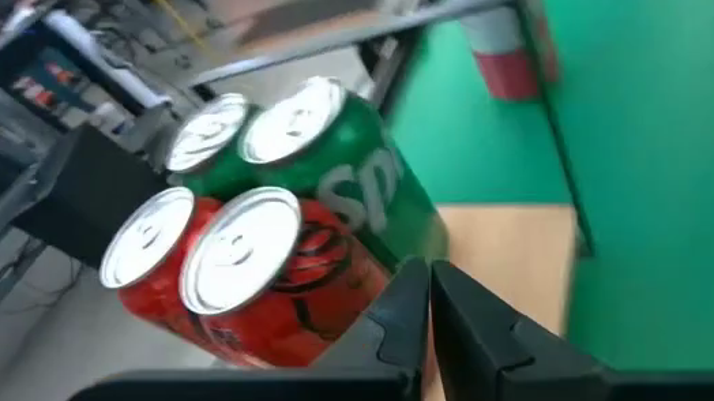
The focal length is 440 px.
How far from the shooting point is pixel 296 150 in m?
0.185

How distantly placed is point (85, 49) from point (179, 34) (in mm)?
1571

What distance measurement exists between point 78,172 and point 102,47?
4.071ft

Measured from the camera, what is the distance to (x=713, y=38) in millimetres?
306

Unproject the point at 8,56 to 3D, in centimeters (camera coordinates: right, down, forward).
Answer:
(-193.3, -80.2, 258.1)

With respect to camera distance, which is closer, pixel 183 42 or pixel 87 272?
pixel 87 272

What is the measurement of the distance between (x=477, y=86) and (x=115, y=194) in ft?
7.319

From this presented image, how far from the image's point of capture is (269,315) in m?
0.150

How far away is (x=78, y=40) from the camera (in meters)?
2.863

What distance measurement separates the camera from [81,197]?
2041mm

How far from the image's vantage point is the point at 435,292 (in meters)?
0.089

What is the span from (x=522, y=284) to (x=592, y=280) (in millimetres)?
58

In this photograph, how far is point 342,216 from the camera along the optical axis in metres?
0.203

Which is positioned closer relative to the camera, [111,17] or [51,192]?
[51,192]

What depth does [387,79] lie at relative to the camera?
1.614ft

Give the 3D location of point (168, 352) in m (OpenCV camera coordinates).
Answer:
(-0.726, 0.588, 1.753)

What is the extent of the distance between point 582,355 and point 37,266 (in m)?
3.175

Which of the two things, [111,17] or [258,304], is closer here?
[258,304]

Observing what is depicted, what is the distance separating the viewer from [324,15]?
300.2cm

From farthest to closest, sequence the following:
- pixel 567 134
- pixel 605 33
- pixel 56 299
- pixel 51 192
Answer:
pixel 56 299, pixel 51 192, pixel 605 33, pixel 567 134

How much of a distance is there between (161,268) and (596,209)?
0.255 metres

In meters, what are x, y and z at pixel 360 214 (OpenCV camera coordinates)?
(0.002, 0.007, 0.205)

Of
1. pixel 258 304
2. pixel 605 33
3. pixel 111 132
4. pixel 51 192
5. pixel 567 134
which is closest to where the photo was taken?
pixel 258 304
